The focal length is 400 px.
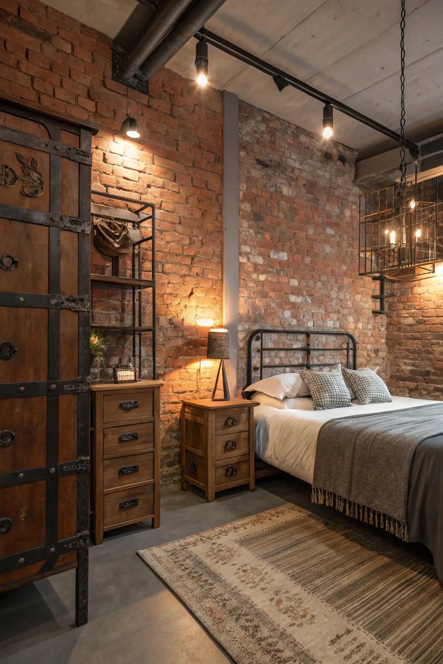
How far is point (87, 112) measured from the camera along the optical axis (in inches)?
113

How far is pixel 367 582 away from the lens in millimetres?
1974

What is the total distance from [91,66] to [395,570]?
377cm

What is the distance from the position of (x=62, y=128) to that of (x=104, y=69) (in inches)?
65.2

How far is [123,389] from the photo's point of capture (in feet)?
8.10

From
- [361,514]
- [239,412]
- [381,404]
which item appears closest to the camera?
[361,514]

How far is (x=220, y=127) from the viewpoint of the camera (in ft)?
12.1

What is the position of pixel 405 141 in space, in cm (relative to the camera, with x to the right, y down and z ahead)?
(213, -221, 463)

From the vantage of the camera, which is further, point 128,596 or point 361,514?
point 361,514

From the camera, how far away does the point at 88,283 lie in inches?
70.3

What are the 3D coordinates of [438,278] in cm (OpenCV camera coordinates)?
(263, -65, 485)

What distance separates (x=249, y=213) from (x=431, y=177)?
7.09ft

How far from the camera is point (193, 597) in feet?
6.07

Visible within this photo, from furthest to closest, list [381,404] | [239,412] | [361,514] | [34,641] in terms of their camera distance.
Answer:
[381,404] → [239,412] → [361,514] → [34,641]

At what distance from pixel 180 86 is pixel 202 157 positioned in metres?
0.59

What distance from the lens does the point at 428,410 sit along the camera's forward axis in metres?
3.30

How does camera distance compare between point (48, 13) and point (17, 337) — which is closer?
point (17, 337)

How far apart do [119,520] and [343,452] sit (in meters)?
1.46

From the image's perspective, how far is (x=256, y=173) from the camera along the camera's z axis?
13.1 ft

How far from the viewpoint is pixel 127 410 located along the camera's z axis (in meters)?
2.51

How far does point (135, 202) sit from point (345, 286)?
2907mm

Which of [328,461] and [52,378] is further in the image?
[328,461]

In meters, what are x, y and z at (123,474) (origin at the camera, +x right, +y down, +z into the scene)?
(-0.61, 0.89, 2.48)
